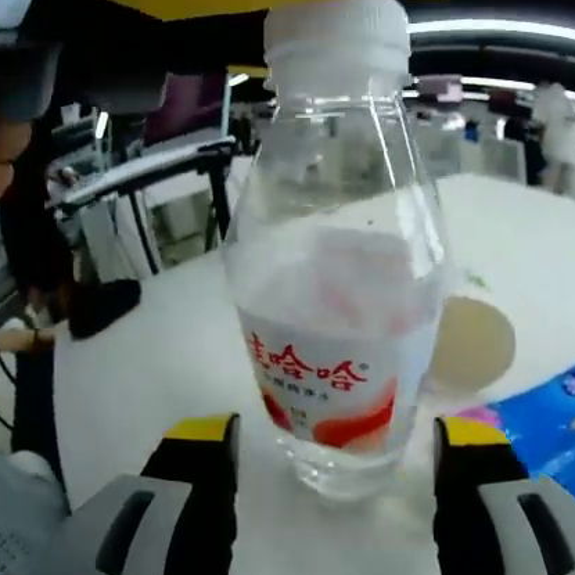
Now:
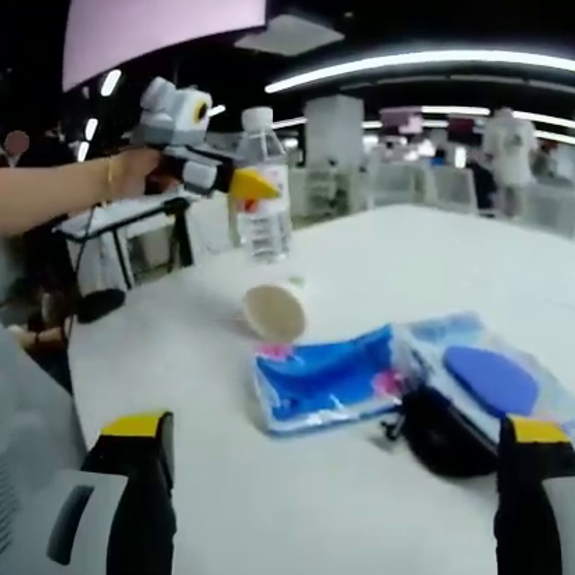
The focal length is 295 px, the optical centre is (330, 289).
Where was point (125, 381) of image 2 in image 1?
hidden
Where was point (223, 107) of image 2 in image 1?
[246, 75]
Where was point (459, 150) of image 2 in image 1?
[500, 122]
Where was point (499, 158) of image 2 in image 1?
[552, 134]
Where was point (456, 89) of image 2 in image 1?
[492, 61]
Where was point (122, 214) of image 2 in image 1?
[138, 168]
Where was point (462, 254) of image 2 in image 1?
out of view
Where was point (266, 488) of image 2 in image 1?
out of view
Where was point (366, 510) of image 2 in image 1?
out of view
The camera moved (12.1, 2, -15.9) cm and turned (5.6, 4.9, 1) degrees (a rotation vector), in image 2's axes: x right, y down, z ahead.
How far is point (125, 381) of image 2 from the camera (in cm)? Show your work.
Same point in image 1: hidden, so can't triangulate
Depth ≈ 25.2 cm
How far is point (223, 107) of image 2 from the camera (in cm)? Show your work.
Same point in image 1: (246, 75)
Lens distortion: too large to triangulate
Depth ≈ 455.7 cm
